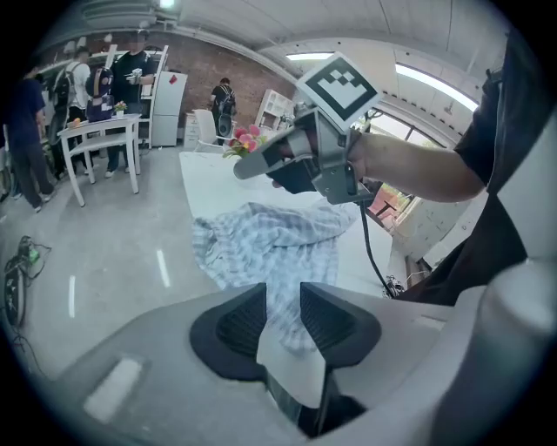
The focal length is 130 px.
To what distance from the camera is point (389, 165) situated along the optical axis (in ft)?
0.427

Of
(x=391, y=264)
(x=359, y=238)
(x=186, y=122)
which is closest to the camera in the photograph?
(x=359, y=238)

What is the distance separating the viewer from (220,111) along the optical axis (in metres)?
1.989

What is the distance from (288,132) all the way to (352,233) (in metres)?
0.359

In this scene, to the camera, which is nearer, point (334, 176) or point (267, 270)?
point (334, 176)

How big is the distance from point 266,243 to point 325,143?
0.539 feet

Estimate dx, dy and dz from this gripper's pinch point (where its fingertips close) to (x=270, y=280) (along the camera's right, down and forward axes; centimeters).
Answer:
(-2.3, 3.2, 5.8)

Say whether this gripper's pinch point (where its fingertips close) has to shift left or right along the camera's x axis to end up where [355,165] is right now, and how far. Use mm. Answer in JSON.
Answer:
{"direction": "right", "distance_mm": 83}

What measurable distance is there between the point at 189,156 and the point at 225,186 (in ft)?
0.778

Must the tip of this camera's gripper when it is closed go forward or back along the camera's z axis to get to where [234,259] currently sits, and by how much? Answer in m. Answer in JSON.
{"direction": "forward", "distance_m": 0.061}

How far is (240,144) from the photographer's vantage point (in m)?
0.280

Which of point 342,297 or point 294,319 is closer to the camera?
point 342,297

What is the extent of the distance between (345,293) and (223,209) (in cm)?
25.1

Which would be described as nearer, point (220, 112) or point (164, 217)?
point (164, 217)

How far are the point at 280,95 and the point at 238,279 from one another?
4.747 m

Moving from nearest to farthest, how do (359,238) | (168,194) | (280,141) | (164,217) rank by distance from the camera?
(280,141)
(359,238)
(164,217)
(168,194)

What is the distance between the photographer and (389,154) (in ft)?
0.402

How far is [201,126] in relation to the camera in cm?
107.1

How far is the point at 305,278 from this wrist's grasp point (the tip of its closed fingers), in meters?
0.095

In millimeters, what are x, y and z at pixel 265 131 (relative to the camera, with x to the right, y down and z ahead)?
(-449, -2541, 3467)

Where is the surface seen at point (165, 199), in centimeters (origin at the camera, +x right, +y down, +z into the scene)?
(-122.8, -20.1, 112.9)

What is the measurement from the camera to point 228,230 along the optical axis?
20.3 centimetres

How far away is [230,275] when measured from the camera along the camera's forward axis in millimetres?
154

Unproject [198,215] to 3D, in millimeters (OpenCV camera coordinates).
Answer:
(-150, -4, 217)

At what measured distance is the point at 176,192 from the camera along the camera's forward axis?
1.271 metres

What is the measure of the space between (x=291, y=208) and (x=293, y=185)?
0.504 feet

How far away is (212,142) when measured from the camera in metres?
1.418
